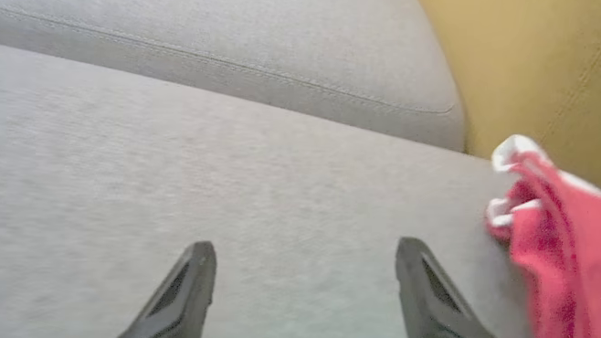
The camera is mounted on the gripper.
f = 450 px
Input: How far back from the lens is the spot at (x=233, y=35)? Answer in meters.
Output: 0.467 meters
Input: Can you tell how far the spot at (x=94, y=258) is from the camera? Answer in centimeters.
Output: 15.7 centimeters
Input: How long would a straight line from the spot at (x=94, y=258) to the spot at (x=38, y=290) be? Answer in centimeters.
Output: 2.1 centimeters
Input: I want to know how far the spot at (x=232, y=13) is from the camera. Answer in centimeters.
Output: 49.0 centimeters
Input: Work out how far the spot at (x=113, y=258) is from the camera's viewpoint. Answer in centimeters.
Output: 15.9 centimeters
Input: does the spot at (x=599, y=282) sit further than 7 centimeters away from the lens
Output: yes
